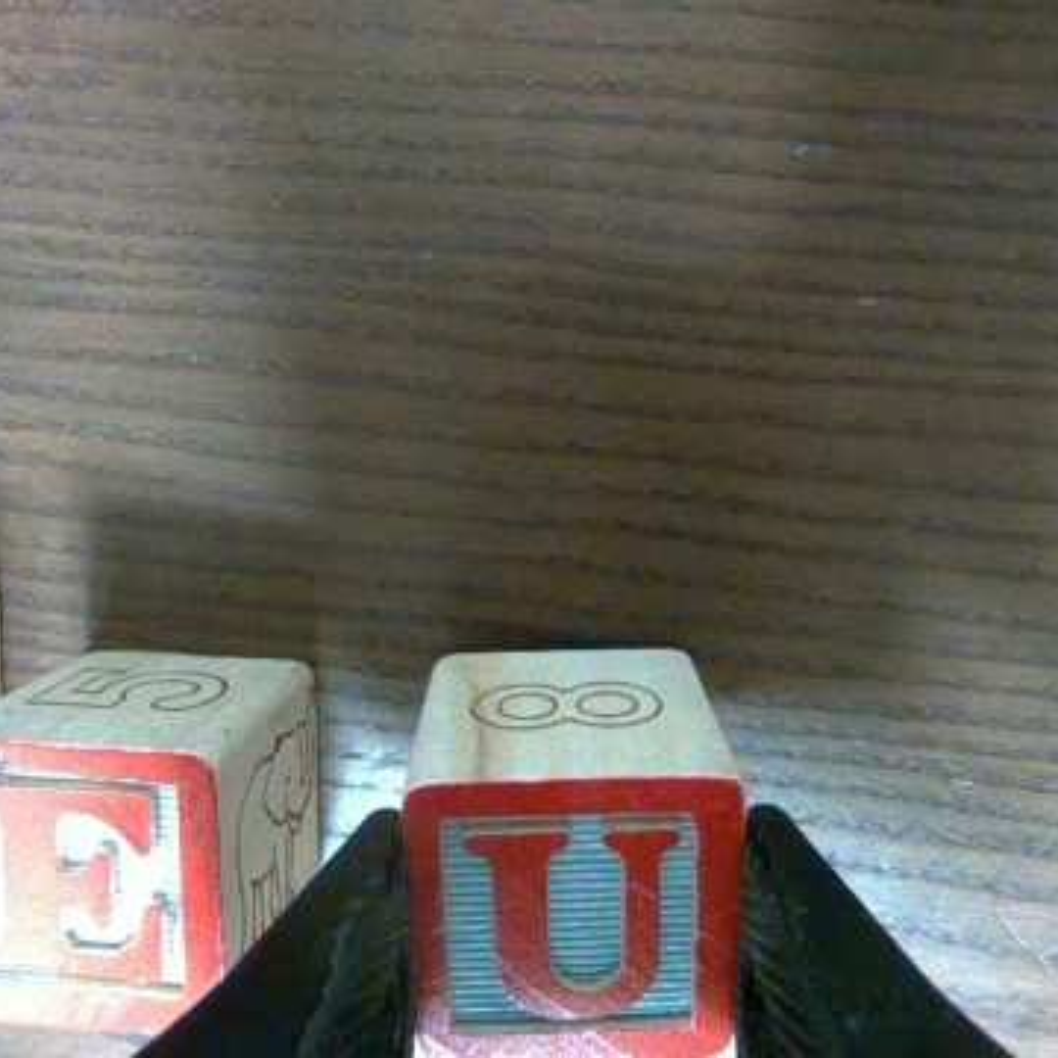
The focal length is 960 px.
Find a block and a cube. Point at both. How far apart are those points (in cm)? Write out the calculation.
Block: pixel (571, 780), depth ≈ 8.0 cm
Cube: pixel (121, 806), depth ≈ 9.1 cm
Offset in the image plane ≈ 4.3 cm
Depth offset = 9.1 - 8.0 = 1.1 cm
Distance = √(offset in the image plane² + depth offset²) = √(4.3² + 1.1²) = 4.4 cm
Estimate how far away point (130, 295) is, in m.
0.11
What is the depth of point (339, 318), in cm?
11.1
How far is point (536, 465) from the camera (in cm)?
11.2
